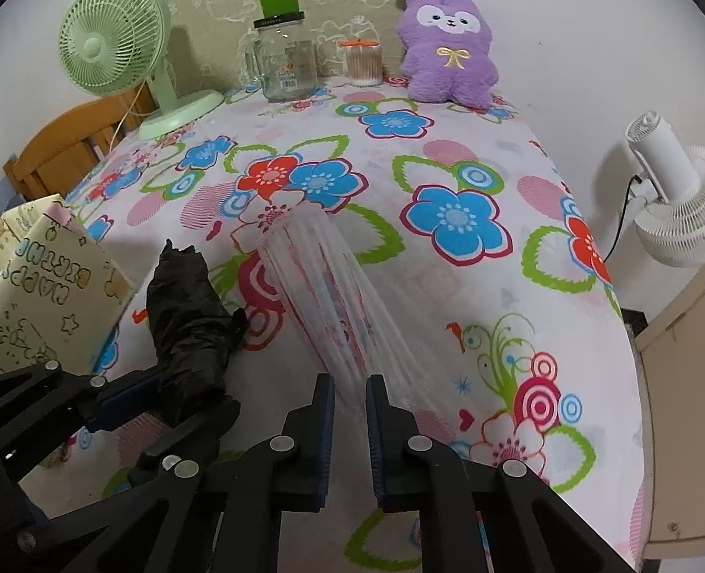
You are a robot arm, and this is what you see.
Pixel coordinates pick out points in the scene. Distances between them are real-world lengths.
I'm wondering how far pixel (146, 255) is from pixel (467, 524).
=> 26.6 centimeters
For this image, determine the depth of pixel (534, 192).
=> 22.7 centimeters
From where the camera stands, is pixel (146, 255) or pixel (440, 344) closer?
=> pixel (440, 344)
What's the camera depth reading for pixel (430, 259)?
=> 18.5 centimeters
